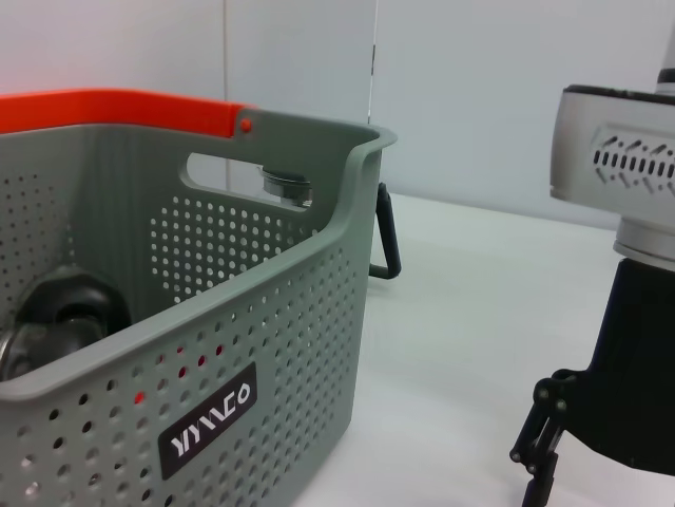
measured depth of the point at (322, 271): 0.31 m
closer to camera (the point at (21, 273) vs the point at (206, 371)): the point at (206, 371)
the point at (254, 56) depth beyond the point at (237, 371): 0.73 m
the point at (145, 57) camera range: 0.52 m
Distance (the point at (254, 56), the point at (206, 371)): 0.83 m
